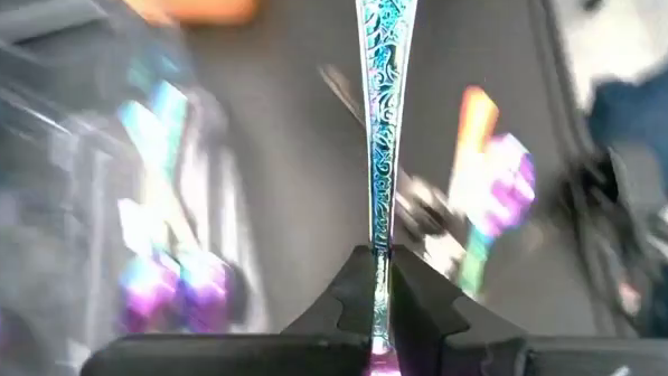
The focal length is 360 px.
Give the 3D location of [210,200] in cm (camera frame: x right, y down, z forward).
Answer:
(-10.1, 1.1, 30.0)

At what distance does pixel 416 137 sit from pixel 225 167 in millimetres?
161

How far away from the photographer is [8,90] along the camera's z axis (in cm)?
34.8

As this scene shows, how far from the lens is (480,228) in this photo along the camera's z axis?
0.890 ft

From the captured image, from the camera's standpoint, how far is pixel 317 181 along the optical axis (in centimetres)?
29.5

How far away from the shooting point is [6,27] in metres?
0.368

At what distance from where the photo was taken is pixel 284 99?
317mm

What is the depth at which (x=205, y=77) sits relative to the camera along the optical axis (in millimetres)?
330

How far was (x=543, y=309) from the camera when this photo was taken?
0.831 feet

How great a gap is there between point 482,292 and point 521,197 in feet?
0.259

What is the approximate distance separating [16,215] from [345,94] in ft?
0.982

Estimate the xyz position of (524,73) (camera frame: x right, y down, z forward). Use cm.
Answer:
(15.9, -9.6, 29.9)

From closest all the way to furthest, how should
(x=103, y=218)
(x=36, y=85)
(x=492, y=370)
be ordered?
1. (x=492, y=370)
2. (x=103, y=218)
3. (x=36, y=85)

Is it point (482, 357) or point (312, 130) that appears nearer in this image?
point (482, 357)

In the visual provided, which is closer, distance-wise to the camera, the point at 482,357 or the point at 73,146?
the point at 482,357

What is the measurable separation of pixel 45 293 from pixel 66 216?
0.063 meters

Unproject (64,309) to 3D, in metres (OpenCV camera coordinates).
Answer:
(-0.214, 0.096, 0.288)

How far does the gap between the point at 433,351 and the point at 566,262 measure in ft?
0.828

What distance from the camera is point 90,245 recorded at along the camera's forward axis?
11.78 inches

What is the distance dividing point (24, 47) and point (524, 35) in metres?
0.465

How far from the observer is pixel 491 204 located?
27.4cm

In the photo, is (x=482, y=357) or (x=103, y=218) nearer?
(x=482, y=357)

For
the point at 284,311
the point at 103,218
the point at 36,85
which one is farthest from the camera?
the point at 36,85
